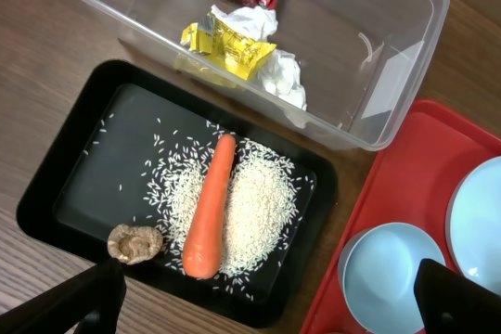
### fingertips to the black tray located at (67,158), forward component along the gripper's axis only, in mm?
203 mm.

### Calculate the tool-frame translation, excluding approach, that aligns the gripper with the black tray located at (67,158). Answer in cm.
Left 20.6 cm; down 5.1 cm.

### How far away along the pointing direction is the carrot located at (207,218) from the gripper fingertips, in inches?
7.0 in.

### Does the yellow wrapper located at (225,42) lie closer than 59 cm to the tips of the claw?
Yep.

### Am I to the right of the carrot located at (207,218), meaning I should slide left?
Yep.

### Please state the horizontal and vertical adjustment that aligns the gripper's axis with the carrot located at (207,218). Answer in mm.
Left 65 mm; down 107 mm.

